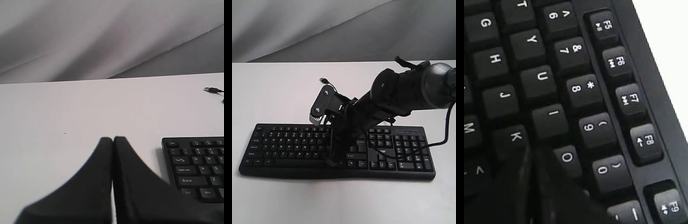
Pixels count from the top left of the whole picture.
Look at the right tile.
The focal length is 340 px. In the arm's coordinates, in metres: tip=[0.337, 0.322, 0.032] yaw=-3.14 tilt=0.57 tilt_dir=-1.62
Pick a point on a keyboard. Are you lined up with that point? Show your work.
Keyboard: at (481, 33)
Where the gripper would land: (528, 185)
Gap right in the picture ~ -0.024 m
Gap up in the picture ~ 0.069 m
Picture right, in the arm's axes = (cos(yaw), sin(yaw)) = (cos(-3.14), sin(-3.14)) = (-1.000, -0.002)
Picture up, in the arm's axes = (-sin(yaw), cos(yaw)) = (0.002, -1.000)
Move = gap right * picture right + gap up * picture up = -0.024 * (-1.000, -0.002) + 0.069 * (0.002, -1.000) = (0.024, -0.069) m
Goal = tip + move = (0.337, 0.322) + (0.024, -0.069) = (0.361, 0.253) m
Length of the move = sqrt(0.024**2 + (-0.069)**2) = 0.073 m
Lined up (within 0.02 m)? 0.073 >= 0.02, so no
